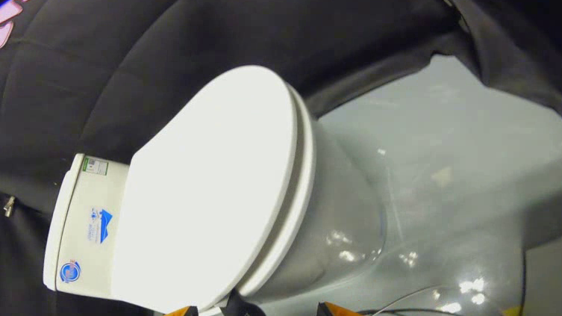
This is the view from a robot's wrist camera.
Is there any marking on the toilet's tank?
Yes, it has a few stickers on it, including a round blue one.
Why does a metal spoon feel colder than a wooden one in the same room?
Metal conducts heat away from your hand faster than wood does.
Estimate the camera's range to the white cistern @ <87, 226>.
0.394 m.
Check whether the surface at <446, 93> lies at a greater depth than the surface at <363, 128>.
No.
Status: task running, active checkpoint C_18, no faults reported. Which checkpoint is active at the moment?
The active checkpoint is C_18.
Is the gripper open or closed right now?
The gripper looks open, with its orange-marked fingers apart at the bottom edge.
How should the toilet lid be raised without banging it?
Lift the front edge slowly.
